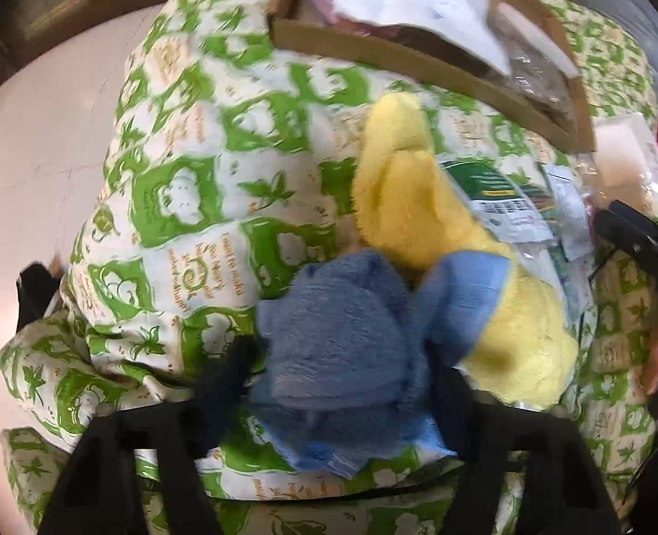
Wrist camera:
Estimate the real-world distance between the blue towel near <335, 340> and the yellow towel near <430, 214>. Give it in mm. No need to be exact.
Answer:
72 mm.
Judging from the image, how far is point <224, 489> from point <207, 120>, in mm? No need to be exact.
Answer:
157 mm.
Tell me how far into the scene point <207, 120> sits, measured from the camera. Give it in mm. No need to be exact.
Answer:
103 mm.
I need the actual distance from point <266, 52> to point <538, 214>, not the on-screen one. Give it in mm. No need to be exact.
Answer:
200 mm.
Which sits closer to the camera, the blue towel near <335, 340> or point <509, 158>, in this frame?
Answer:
The blue towel near <335, 340>.
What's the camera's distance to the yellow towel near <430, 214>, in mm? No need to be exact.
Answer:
118 mm.
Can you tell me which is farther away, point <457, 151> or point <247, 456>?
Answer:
Point <457, 151>.
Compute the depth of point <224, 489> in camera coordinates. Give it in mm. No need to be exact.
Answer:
80 mm.
